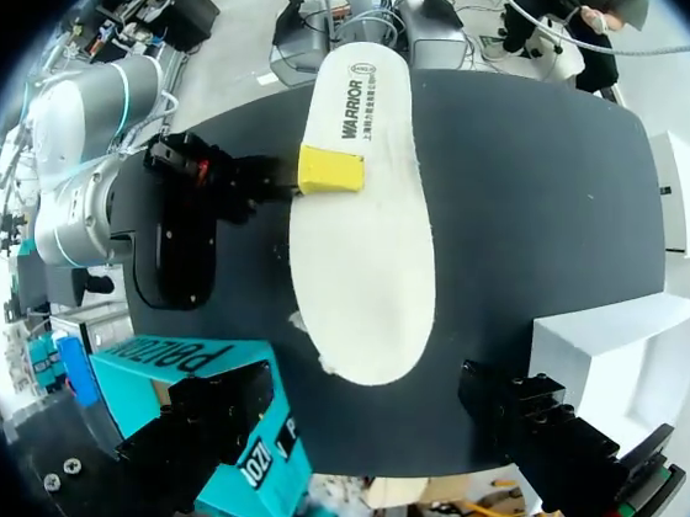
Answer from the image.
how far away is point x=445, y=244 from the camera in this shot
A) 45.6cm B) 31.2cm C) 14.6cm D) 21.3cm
B)
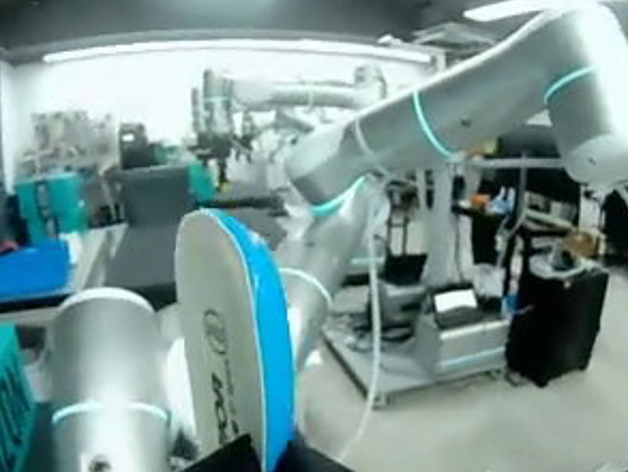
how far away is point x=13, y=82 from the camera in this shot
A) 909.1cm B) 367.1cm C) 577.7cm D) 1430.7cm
B)
